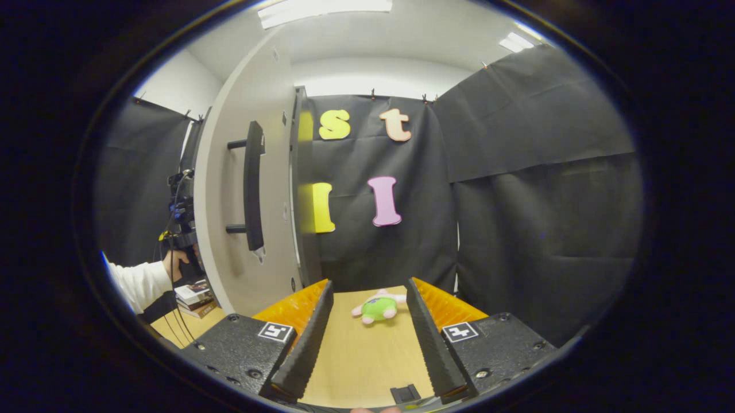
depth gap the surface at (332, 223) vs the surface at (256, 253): 30.1 inches
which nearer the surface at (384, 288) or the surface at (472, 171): the surface at (472, 171)
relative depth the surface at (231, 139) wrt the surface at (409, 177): -34.3 inches
